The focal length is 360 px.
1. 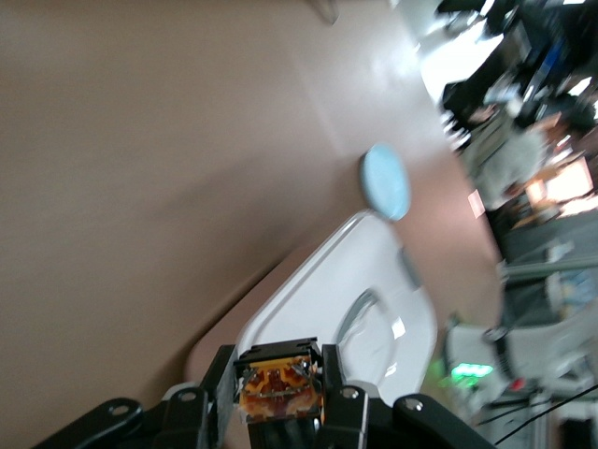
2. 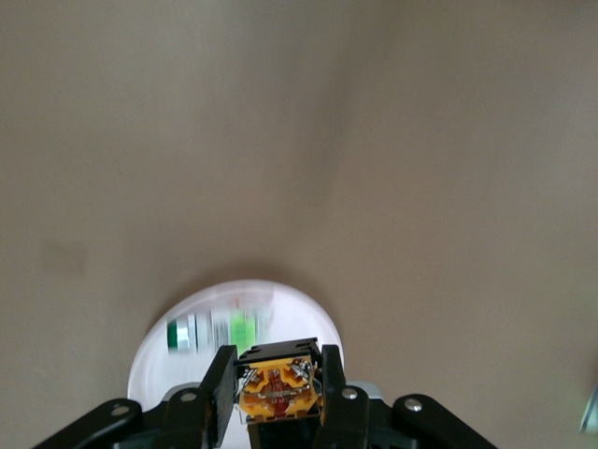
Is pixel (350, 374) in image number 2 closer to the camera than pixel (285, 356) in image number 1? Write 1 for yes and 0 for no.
0

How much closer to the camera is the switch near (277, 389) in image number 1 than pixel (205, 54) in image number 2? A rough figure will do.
13 cm

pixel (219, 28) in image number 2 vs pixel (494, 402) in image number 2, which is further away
Pixel (494, 402) in image number 2

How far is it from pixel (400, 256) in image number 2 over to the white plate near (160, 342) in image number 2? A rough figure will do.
About 23 cm

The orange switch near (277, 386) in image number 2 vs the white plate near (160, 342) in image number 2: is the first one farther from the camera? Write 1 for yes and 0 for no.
0

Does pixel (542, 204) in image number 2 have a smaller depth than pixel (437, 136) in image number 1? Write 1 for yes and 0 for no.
1

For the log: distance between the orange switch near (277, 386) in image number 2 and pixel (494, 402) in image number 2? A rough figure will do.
About 39 cm

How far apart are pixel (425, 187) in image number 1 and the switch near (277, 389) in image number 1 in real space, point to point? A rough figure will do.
About 104 cm

